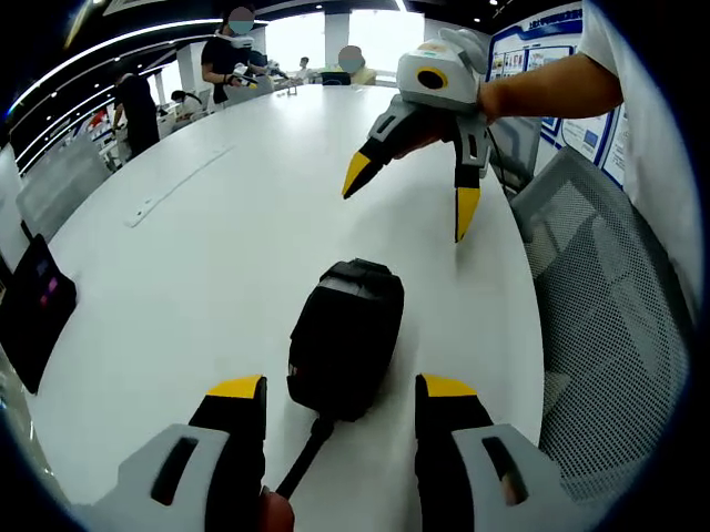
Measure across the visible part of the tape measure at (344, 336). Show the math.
Actual size ~ 4.4 cm
Opposite edges: (298, 317), (392, 357)
Size in pixels = sqrt((392 - 298)**2 + (357 - 317)**2) = 102 px
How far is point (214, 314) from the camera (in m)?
0.189
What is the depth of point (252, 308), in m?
0.195
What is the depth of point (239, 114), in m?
0.748
